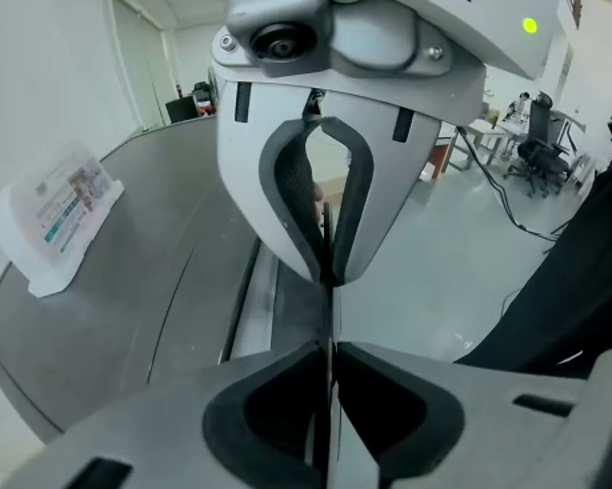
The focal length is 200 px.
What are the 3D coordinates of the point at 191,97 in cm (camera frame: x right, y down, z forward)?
(-164.0, -205.5, 226.8)

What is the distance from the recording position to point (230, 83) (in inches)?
3.14

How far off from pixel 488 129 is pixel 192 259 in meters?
3.269

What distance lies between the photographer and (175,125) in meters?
0.437

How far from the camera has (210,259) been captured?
13.2 centimetres

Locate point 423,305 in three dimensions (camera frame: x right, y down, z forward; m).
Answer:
(0.707, 0.374, 1.065)

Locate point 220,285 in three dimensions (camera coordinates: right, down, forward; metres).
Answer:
(-0.052, 0.025, 0.117)

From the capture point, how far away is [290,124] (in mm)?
86

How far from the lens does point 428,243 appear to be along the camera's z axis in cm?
135.2

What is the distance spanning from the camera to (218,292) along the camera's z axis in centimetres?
11.4

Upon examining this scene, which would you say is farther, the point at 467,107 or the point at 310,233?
the point at 310,233

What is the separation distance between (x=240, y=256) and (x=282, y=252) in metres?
0.032

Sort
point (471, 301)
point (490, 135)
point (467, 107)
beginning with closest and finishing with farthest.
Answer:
point (467, 107), point (471, 301), point (490, 135)

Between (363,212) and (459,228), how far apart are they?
1806 millimetres

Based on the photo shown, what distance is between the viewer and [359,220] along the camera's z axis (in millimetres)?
105

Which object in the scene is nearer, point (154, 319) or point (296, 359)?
point (296, 359)

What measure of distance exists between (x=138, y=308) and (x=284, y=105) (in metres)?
0.147

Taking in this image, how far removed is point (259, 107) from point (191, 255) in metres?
0.107

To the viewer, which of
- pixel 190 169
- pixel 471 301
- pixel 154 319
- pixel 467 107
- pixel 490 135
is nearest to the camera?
pixel 467 107

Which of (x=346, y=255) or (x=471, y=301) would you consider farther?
(x=471, y=301)

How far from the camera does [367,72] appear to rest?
6.3 centimetres

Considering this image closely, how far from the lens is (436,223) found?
1471 millimetres

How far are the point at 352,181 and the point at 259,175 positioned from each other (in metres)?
0.049
